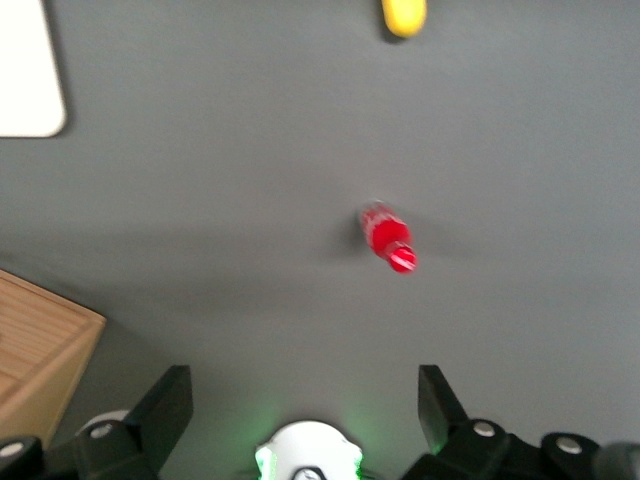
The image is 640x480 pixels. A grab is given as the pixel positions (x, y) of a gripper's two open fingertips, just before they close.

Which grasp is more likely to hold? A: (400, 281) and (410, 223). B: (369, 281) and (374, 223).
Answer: A

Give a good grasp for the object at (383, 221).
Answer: [[376, 261], [413, 235]]

